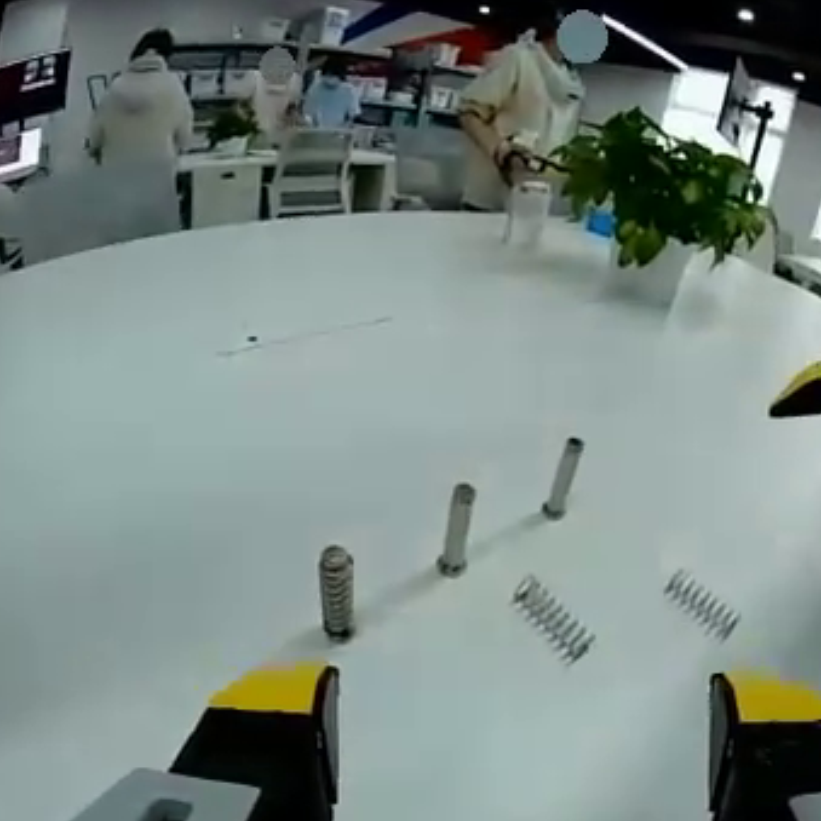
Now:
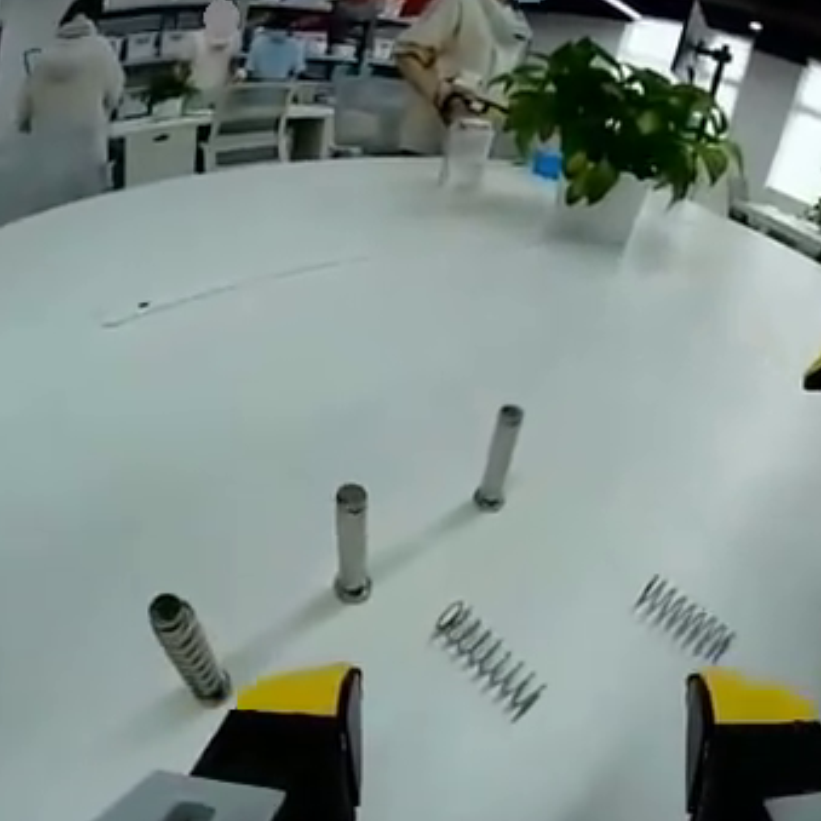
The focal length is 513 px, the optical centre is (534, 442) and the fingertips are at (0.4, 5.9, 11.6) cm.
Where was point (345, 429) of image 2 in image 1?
[428, 452]
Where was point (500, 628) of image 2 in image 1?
[561, 601]
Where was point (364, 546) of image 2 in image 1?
[466, 532]
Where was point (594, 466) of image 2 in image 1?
[638, 489]
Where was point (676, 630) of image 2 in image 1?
[695, 614]
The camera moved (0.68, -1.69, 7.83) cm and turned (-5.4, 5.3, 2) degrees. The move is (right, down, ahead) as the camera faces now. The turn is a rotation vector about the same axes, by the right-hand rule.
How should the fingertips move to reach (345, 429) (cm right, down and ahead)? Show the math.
In image 1: (428, 452)
Lens distortion: too large to triangulate
Depth ~ 28.6 cm
Right of the camera ~ -11.1 cm
Down from the camera ~ -0.7 cm
Offset = (right, down, depth) - fingertips = (-11.1, -0.7, 28.6) - (0.4, 5.9, 11.6) = (-11.5, -6.6, 17.0) cm
Is that point where the fingertips would close? no
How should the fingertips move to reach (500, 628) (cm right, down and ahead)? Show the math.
In image 1: (561, 601)
Lens distortion: small
With the camera's turn undone = (561, 601) rotated by (5.4, -5.3, -2) degrees = (518, 549)
Shift in y = 549 - 628 = -79 px
Pixels from centre = 549 - 442 = 107 px
Depth = (focal length * move down - pixels from centre * move ahead) / shift = (513 * (-1.69) - 107 * 7.83) / (-79) = (-866.97 - 837.81) / (-79) = -1704.78 / (-79) = 21.6 cm
Right of the camera ~ -1.5 cm
Down from the camera ~ 8.2 cm
Offset = (right, down, depth) - fingertips = (-1.5, 8.2, 21.6) - (0.4, 5.9, 11.6) = (-1.9, 2.3, 10.0) cm
Is that point where the fingertips would close? no
